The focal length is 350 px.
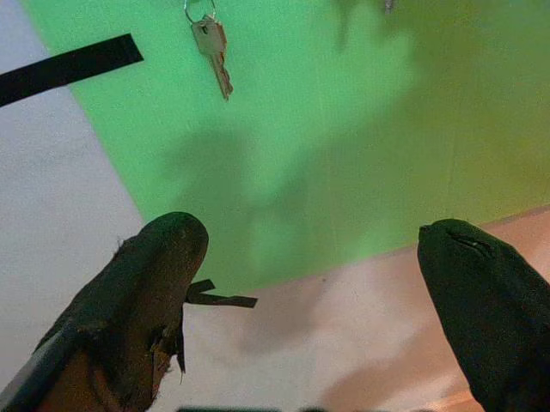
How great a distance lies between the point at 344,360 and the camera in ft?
1.62

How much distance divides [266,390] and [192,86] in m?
0.45

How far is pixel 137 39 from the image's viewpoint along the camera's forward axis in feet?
0.69

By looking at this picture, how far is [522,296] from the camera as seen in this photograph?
6.3 centimetres

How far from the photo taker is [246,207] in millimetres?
301

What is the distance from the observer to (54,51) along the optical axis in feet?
0.68

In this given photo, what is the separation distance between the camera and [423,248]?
0.327ft

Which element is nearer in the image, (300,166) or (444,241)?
(444,241)

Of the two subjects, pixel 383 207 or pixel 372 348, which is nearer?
pixel 383 207

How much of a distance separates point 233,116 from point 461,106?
0.590 feet

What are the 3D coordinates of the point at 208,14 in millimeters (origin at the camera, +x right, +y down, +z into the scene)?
(-42, -115, 208)

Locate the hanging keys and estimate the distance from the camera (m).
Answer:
(212, 47), 0.209 m

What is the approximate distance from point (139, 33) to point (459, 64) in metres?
0.22

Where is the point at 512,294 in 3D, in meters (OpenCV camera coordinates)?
(0.043, 0.016, 0.064)

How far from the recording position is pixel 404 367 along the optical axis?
544 mm

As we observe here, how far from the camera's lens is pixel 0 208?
26.3 centimetres

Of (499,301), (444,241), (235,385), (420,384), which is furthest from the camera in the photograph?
(420,384)

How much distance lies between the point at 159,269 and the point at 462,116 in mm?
284
